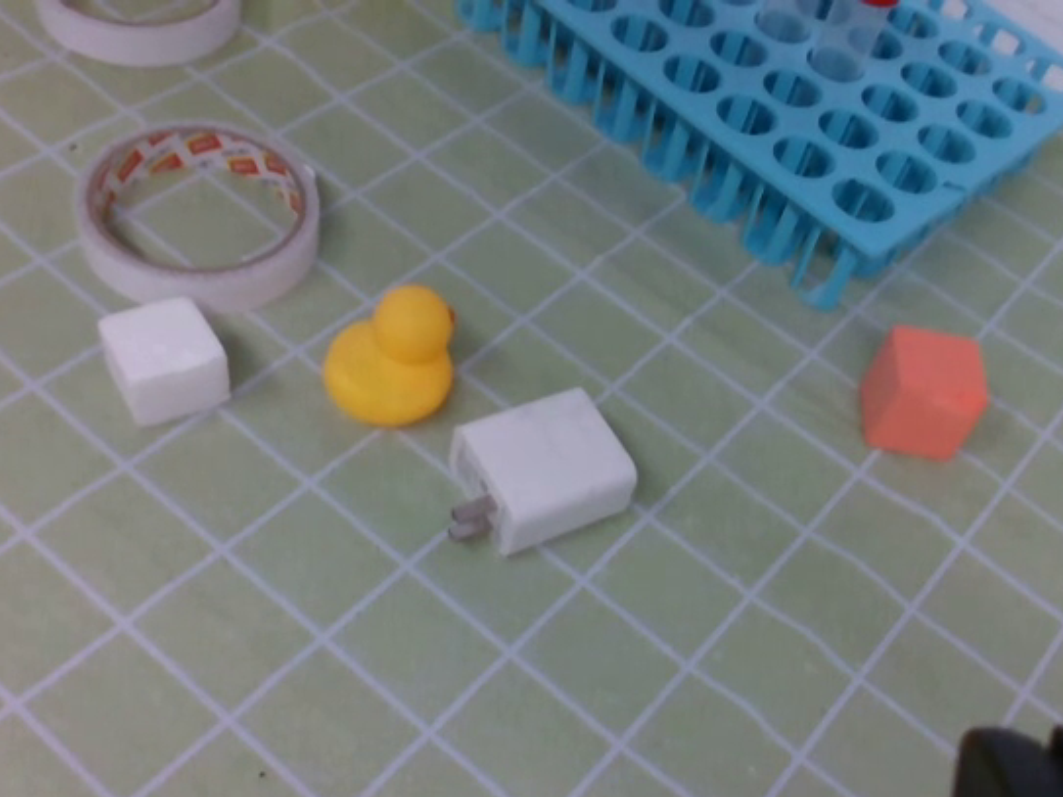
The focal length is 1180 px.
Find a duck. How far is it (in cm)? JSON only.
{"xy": [386, 363], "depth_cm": 43.8}
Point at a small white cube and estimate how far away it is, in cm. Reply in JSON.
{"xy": [165, 353], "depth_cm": 41.8}
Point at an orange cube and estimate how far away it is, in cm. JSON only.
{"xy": [926, 390], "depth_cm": 46.5}
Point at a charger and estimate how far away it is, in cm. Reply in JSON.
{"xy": [543, 468], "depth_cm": 41.8}
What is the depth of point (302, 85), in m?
0.550
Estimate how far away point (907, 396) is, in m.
0.466
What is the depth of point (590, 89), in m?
0.580
